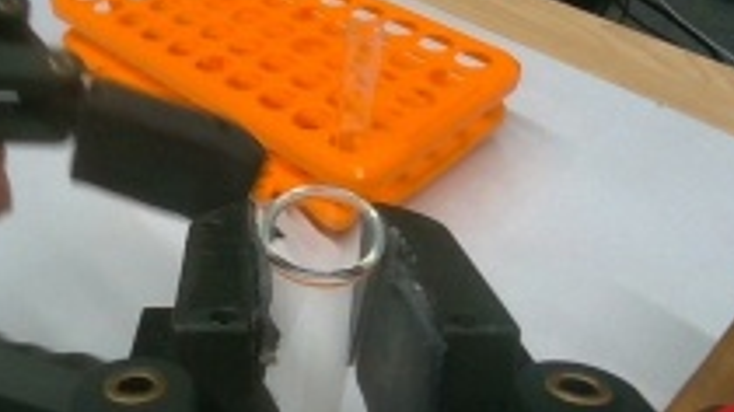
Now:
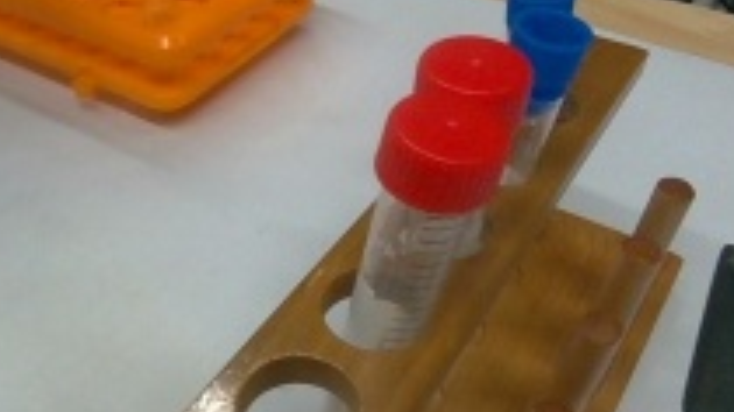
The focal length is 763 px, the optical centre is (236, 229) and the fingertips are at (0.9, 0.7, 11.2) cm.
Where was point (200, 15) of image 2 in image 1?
[396, 139]
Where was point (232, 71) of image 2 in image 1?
[412, 192]
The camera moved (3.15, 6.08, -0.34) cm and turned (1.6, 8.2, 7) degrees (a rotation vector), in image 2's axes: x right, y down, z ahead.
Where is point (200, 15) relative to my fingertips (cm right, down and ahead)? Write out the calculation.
Same point in image 1: (396, 139)
Lens distortion: small
With the camera's turn undone = (396, 139) rotated by (-1.6, -8.2, -7) degrees = (274, 150)
Shift in y = 150 - 15 = 135 px
Pixels from centre = 150 - 229 = -79 px
Depth = (focal length * move down - pixels from centre * move ahead) / shift = (763 * 6.08 - (-79) * (-0.34)) / 135 = (4639.04 - 26.86) / 135 = 4612.18 / 135 = 34.2 cm
Right of the camera = (x - centre x) * depth / focal length = (200 - 236) * 34.2 / 763 = -1.6 cm
Down from the camera = (y - centre y) * depth / focal length = (15 - 229) * 34.2 / 763 = -9.6 cm
Offset = (right, down, depth) - fingertips = (-1.6, -9.6, 34.2) - (0.9, 0.7, 11.2) = (-2.5, -10.3, 23.0) cm
Between the fingers? no
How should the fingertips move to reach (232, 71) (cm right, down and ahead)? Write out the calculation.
Same point in image 1: (412, 192)
Lens distortion: small
With the camera's turn undone = (412, 192) rotated by (-1.6, -8.2, -7) degrees = (296, 200)
Shift in y = 200 - 71 = 129 px
Pixels from centre = 200 - 229 = -29 px
Depth = (focal length * move down - pixels from centre * move ahead) / shift = (763 * 6.08 - (-29) * (-0.34)) / 129 = (4639.04 - 9.86) / 129 = 4629.18 / 129 = 35.9 cm
Right of the camera = (x - centre x) * depth / focal length = (232 - 236) * 35.9 / 763 = -0.2 cm
Down from the camera = (y - centre y) * depth / focal length = (71 - 229) * 35.9 / 763 = -7.4 cm
Offset = (right, down, depth) - fingertips = (-0.2, -7.4, 35.9) - (0.9, 0.7, 11.2) = (-1.1, -8.1, 24.7) cm
Between the fingers? no
